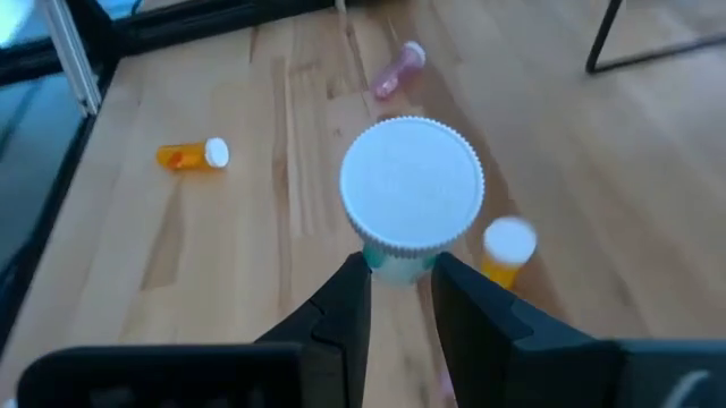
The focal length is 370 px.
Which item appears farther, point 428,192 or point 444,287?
point 444,287

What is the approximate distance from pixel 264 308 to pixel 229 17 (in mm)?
393

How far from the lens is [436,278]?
9.6cm

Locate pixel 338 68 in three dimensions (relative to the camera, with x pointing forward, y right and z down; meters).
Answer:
(0.399, -0.035, -0.148)

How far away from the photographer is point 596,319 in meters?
0.223

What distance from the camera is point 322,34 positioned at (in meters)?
0.439

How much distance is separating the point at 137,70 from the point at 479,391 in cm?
54.5

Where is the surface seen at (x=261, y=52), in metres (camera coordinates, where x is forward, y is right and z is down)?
(0.439, -0.131, -0.182)

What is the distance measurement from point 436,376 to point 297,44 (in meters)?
0.385

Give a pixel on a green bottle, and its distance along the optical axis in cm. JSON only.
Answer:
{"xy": [411, 198], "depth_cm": 6.8}

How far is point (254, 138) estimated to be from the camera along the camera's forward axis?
0.359 metres

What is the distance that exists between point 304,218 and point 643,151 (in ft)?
0.884

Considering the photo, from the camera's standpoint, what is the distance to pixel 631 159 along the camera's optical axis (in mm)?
279

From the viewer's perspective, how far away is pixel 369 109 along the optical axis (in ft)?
1.165

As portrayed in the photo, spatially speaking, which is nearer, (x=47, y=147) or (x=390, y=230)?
(x=390, y=230)

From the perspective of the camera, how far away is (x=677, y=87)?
0.309 meters

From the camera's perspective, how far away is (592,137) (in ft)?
0.969

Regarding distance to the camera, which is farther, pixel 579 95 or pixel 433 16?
pixel 433 16
